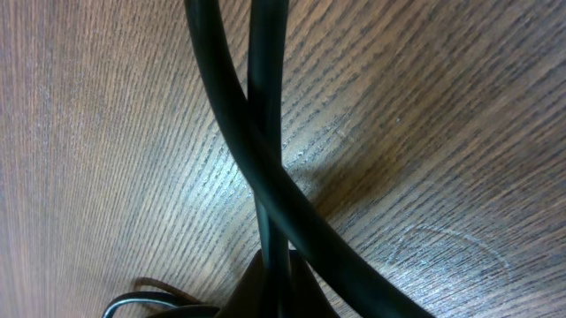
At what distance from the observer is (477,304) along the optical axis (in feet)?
0.283

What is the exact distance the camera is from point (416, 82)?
7.0 centimetres

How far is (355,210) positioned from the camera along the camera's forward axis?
0.297 feet

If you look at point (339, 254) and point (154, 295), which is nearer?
point (339, 254)

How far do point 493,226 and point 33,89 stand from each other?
190 mm

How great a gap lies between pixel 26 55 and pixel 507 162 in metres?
0.184

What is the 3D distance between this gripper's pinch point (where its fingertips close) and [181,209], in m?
0.054

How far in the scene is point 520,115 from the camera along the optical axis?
0.211ft

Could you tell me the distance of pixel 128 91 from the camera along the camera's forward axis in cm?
11.0

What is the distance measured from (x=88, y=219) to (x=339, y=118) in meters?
0.155

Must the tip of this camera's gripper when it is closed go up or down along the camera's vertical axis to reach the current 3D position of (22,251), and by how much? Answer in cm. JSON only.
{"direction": "down", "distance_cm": 3.8}

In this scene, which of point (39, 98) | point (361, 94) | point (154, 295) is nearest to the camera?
point (361, 94)

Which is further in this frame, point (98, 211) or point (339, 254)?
point (98, 211)

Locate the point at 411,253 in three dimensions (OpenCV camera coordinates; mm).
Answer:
(41, 29, 88)

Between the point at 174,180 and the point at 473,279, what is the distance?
11.0 centimetres

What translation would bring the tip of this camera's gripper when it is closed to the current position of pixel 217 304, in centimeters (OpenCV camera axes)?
(-3.1, 3.8, 4.8)

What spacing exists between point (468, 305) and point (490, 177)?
0.044m

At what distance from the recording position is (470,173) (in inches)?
2.87

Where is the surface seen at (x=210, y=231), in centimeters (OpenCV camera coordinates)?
(-3.0, 3.1, 12.3)

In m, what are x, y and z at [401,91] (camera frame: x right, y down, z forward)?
(0.031, -0.017, 0.072)

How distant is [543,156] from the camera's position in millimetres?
65

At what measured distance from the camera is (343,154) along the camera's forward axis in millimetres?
85

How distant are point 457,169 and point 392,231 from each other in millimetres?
27

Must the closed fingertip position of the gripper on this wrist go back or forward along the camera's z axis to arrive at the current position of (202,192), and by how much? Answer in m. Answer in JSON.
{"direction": "forward", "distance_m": 0.021}

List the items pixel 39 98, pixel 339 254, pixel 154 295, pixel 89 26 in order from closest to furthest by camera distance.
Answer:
pixel 339 254
pixel 89 26
pixel 39 98
pixel 154 295

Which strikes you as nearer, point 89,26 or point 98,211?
point 89,26

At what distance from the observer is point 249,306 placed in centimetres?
5.9
